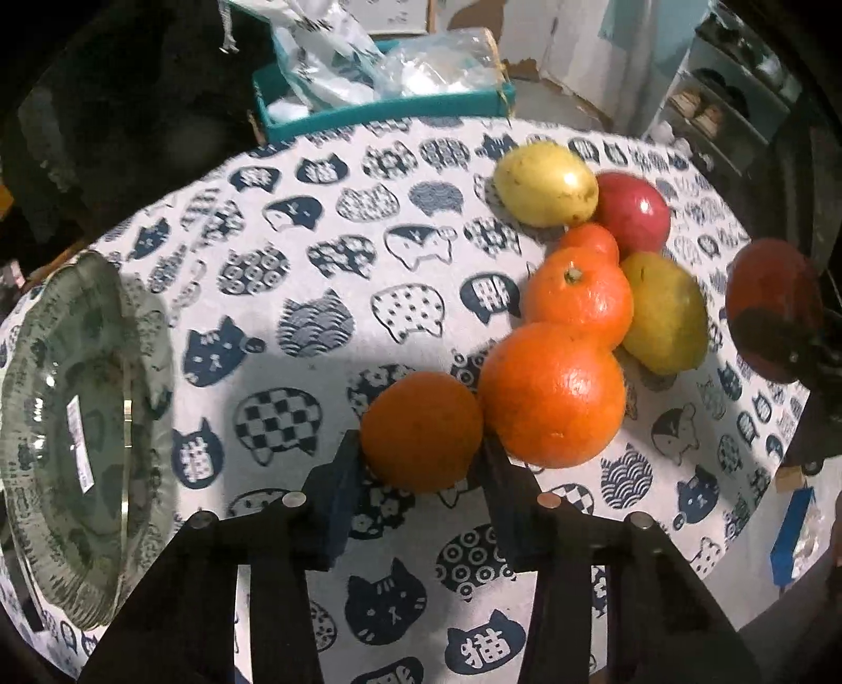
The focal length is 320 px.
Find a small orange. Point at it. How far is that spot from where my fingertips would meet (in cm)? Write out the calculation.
Where the fingertips would meet: pixel (418, 439), depth ≈ 13.1 cm
Small orange: pixel (421, 432), depth ≈ 10.0 cm
Ahead = object depth - fingertip depth = 10.0 - 13.1 = -3.1 cm
Right of the fingertips ≈ 0.1 cm
Down from the fingertips ≈ -1.0 cm
Total distance = √(ahead² + right² + down²) = √((-3.1)² + 0.1² + (-1.0)²) = 3.3 cm
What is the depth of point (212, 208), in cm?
17.2
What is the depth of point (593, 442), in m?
0.11
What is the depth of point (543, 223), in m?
0.19
